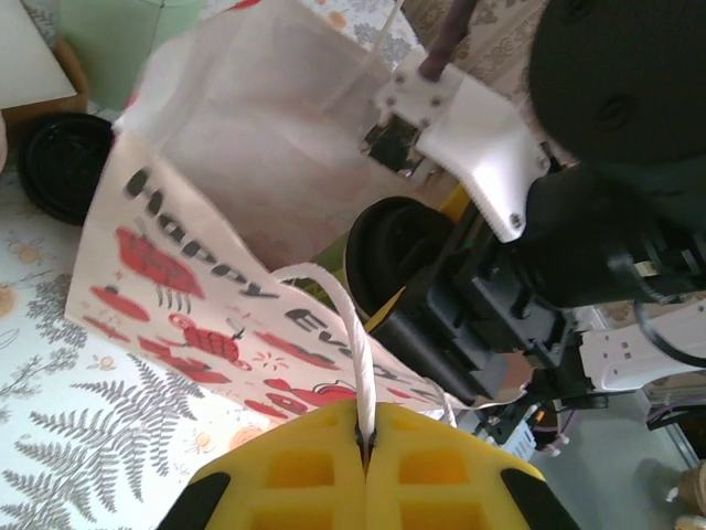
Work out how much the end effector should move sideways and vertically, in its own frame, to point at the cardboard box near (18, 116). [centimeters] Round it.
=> 26 cm left and 3 cm up
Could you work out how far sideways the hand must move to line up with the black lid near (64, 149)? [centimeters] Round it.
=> 24 cm left
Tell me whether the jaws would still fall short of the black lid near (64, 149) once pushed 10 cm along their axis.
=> yes
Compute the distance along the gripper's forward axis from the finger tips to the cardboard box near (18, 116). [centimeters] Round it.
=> 27 cm
